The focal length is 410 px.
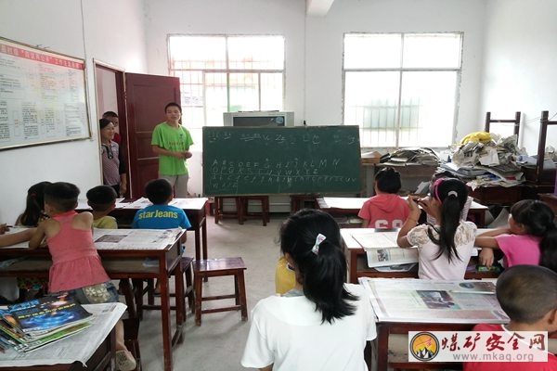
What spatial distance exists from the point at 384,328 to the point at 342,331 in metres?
0.32

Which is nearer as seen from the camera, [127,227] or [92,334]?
[92,334]

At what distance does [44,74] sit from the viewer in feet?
10.6

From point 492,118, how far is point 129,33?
491cm

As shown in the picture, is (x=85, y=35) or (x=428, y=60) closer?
(x=85, y=35)

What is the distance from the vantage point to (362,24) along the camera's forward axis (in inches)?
231

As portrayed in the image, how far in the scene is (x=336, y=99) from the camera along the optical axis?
6051 mm

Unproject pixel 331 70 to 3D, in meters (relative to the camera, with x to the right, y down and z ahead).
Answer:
(0.77, -1.67, 5.97)

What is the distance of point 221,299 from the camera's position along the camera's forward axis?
2785 millimetres

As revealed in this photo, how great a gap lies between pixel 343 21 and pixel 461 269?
4.89 meters

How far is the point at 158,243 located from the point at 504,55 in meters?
5.22

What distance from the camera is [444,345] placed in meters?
1.32

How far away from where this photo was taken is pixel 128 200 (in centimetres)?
327

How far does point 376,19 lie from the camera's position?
19.2ft

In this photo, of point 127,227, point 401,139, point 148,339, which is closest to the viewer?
point 148,339

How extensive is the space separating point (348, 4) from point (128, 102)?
3.30 metres

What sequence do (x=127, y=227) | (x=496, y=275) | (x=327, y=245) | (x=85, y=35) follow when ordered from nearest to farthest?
(x=327, y=245)
(x=496, y=275)
(x=127, y=227)
(x=85, y=35)

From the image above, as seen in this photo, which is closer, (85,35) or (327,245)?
(327,245)

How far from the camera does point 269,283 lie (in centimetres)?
332

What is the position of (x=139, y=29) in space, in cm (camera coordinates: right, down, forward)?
(-187, -211, 558)

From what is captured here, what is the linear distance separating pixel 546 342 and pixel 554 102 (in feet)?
13.4

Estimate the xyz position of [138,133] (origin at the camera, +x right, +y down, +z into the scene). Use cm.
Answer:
(-172, -65, 509)

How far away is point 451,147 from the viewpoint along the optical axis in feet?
17.8
